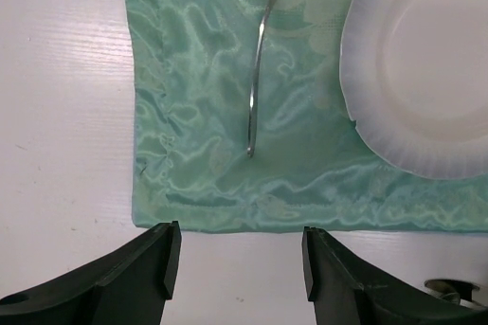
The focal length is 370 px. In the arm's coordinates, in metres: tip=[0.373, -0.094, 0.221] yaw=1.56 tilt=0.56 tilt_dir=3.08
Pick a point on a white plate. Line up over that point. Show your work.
White plate: pixel (448, 72)
Going straight down, the gripper lands at: (241, 140)
Offset right in the image ~ 0.176 m
Offset up in the image ~ 0.060 m
Image right, in the arm's axes = (cos(yaw), sin(yaw)) = (cos(1.56), sin(1.56)) = (0.011, 1.000)
Image up, in the arm's axes = (-sin(yaw), cos(yaw)) = (-1.000, 0.011)
Move = offset right * image right + offset up * image up = 0.176 * (0.011, 1.000) + 0.060 * (-1.000, 0.011) = (-0.058, 0.177) m
Goal = tip + move = (0.373, -0.094) + (-0.058, 0.177) = (0.315, 0.083) m
Distance to move = sqrt((-0.058)**2 + 0.177**2) = 0.186 m
Lined up before moving (within 0.02 m)? 0.186 >= 0.02, so no
